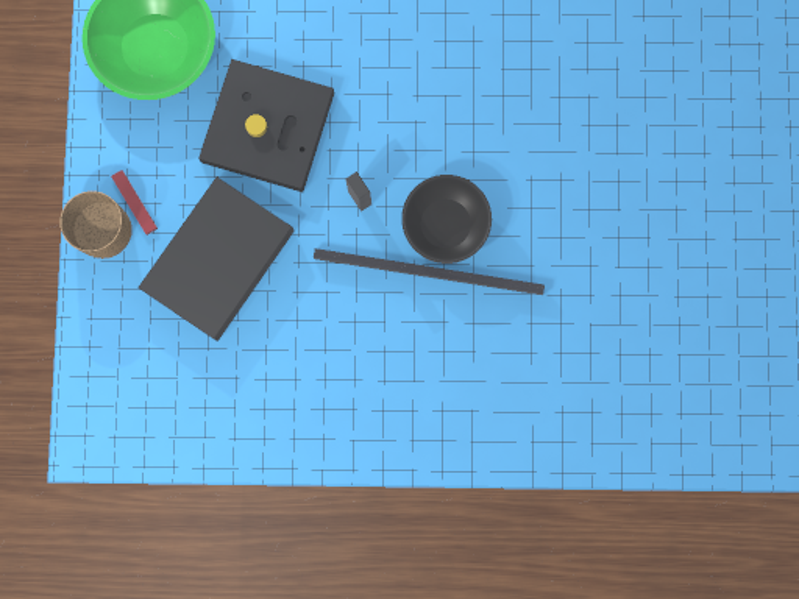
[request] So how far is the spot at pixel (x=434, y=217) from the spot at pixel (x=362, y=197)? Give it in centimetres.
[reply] 8.2
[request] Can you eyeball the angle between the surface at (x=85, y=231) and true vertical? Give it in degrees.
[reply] 90
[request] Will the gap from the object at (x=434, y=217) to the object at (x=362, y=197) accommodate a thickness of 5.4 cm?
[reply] No.
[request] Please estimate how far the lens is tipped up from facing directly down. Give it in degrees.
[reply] 8
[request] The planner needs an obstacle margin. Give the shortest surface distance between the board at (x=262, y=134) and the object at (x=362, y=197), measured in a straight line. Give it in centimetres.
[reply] 4.1
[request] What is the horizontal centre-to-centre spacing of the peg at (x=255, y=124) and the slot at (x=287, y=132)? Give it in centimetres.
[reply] 2.9
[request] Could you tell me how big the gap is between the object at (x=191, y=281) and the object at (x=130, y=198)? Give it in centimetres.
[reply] 2.3
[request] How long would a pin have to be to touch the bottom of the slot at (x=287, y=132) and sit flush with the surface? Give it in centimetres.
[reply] 0.6
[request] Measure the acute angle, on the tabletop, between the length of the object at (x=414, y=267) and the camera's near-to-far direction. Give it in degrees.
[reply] 79
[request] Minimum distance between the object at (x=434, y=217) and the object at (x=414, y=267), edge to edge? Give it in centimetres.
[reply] 0.7
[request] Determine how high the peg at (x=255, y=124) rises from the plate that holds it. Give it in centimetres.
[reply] 0.9
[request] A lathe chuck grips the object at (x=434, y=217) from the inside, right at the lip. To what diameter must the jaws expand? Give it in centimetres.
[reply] 8.0
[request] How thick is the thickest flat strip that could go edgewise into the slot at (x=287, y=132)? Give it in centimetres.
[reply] 1.2
